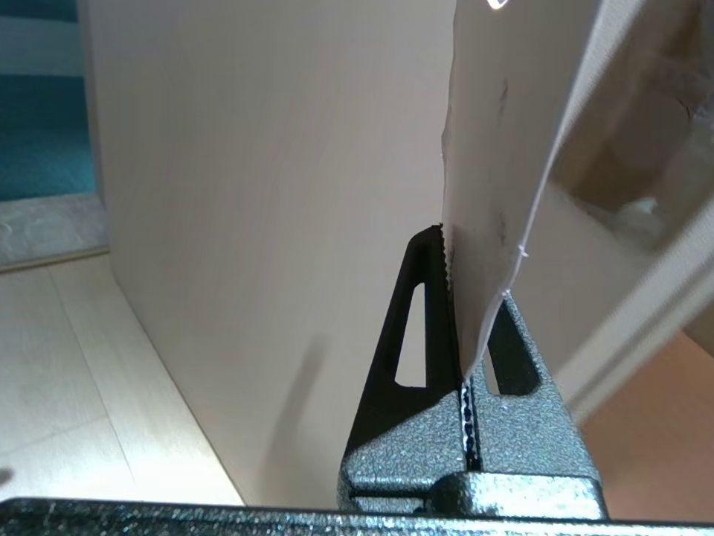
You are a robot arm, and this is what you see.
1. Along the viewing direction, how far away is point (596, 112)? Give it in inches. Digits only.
9.0
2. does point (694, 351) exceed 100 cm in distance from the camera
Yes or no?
No.
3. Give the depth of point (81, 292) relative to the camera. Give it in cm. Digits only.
114.0
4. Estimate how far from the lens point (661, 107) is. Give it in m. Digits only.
0.205
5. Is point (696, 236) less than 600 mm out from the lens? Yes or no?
Yes.
